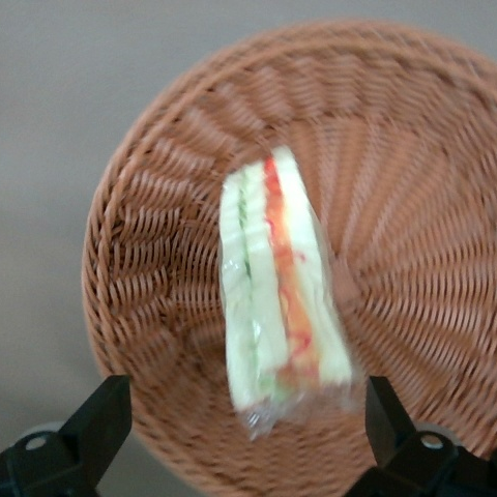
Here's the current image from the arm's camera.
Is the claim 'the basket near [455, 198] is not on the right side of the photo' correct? no
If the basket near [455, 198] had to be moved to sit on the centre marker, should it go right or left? left
